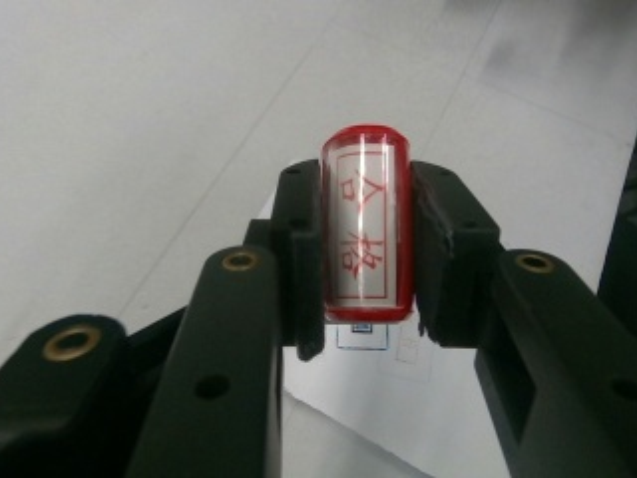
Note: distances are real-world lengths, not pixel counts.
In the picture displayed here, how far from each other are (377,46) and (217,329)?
25.3cm

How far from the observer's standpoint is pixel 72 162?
0.772 ft

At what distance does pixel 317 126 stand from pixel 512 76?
0.422 ft

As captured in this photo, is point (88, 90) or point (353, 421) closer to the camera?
point (353, 421)

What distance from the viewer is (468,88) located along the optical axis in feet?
0.851

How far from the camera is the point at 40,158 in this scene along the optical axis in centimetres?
23.6

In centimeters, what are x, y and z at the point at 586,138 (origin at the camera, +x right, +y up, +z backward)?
(15.8, 5.9, -24.7)

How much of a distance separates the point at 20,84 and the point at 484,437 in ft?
1.010

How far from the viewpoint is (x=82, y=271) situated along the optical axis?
211 millimetres

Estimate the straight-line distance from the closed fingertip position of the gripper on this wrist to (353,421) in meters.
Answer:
0.110

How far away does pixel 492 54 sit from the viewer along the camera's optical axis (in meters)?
0.271

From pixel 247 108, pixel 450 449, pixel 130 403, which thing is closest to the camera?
pixel 130 403

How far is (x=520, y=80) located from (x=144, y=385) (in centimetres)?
27.6

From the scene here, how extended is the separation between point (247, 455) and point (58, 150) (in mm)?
244

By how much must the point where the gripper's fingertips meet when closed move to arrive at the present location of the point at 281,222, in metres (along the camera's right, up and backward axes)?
(-0.016, -0.001, 0.020)

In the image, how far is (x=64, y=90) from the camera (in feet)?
0.832

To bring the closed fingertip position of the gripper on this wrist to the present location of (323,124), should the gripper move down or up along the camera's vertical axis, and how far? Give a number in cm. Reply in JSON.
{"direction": "up", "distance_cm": 6.1}

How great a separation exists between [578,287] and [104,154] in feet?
0.776

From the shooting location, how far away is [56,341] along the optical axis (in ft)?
0.207

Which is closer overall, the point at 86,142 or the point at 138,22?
the point at 86,142

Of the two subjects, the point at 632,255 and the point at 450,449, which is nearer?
the point at 450,449

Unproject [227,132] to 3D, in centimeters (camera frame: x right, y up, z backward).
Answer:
(-5.0, 6.0, -24.3)

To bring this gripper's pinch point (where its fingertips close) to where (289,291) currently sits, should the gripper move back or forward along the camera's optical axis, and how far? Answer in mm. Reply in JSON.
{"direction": "back", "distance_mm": 20}

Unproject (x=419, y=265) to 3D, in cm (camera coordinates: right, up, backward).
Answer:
(2.4, -0.6, -10.0)

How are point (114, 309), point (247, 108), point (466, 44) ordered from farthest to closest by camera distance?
point (466, 44) → point (247, 108) → point (114, 309)

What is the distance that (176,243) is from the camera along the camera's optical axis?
0.217 metres

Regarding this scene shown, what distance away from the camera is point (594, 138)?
247 millimetres
